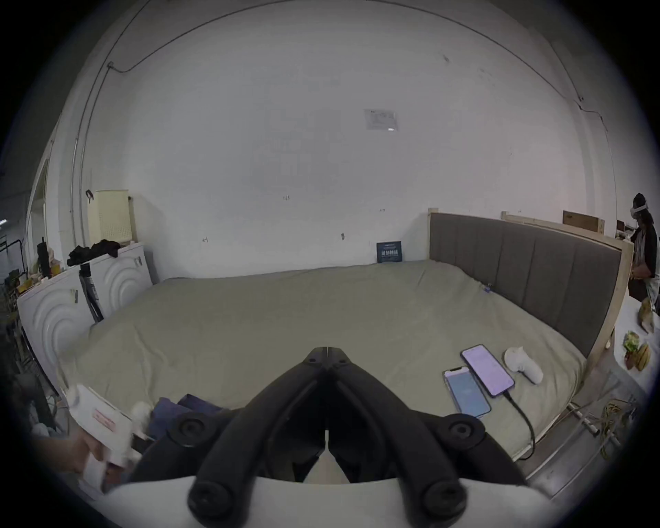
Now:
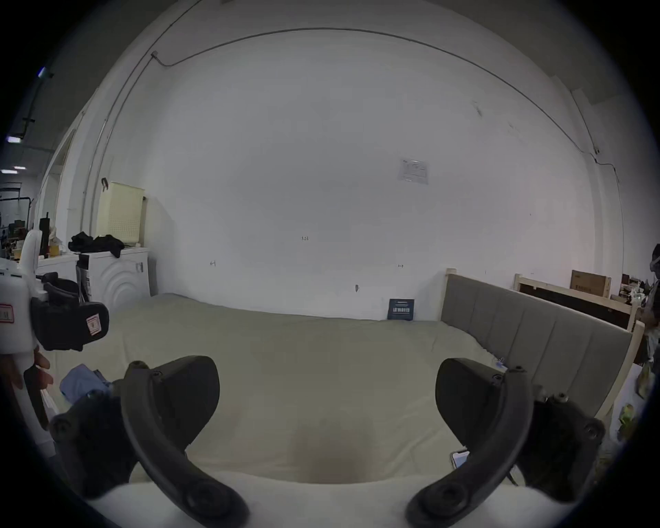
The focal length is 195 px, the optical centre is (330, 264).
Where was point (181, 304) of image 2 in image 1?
[182, 284]
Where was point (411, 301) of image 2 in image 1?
[398, 243]
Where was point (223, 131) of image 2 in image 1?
[193, 116]
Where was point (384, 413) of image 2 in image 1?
[372, 338]
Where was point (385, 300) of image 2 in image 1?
[372, 245]
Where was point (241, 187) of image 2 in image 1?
[218, 163]
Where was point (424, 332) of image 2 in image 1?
[412, 270]
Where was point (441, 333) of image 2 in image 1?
[429, 269]
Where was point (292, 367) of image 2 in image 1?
[287, 311]
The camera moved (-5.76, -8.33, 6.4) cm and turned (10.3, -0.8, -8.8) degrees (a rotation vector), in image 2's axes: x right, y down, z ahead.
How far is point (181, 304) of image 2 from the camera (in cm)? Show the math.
Same point in image 1: (182, 284)
Lens distortion: too large to triangulate
Depth by eye ≈ 100.9 cm
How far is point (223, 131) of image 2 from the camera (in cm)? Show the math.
Same point in image 1: (193, 116)
Lens distortion: too large to triangulate
Depth by eye ≈ 109.5 cm
